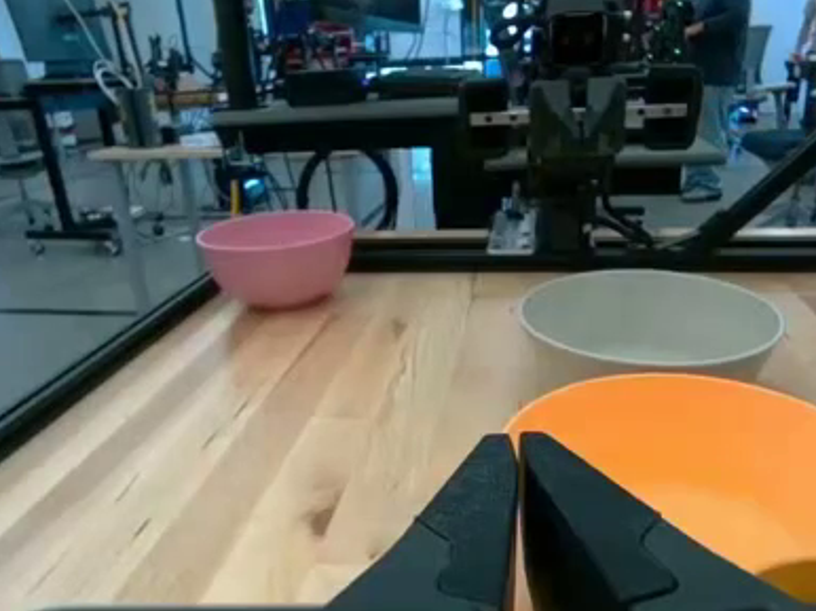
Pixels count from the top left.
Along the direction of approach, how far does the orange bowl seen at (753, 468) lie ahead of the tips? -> approx. 20.9cm
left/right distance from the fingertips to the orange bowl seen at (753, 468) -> 14.0cm to the right
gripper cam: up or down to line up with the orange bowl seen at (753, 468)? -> down
